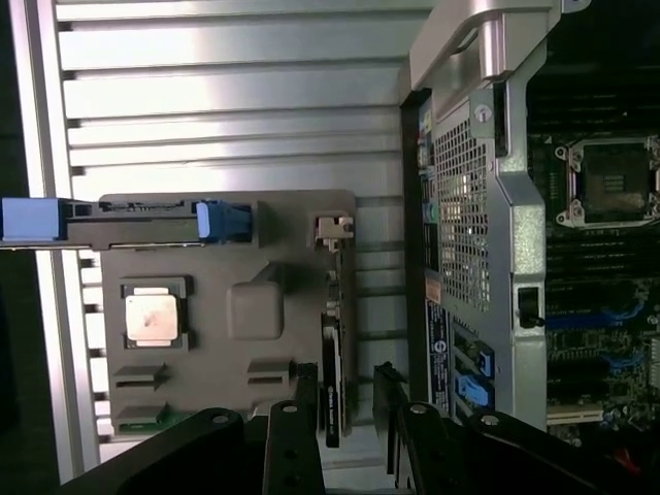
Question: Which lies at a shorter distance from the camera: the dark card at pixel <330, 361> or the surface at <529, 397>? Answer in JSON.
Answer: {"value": "surface at <529, 397>"}

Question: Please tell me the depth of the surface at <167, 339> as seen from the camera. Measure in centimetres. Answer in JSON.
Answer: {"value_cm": 33.8}

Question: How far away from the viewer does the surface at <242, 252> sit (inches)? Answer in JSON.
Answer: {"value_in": 13.8}

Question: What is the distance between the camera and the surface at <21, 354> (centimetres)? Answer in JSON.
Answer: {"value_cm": 118.8}

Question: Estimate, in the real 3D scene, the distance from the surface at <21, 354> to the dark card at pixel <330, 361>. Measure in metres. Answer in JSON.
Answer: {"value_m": 1.306}

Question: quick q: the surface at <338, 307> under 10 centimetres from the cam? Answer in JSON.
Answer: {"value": false}

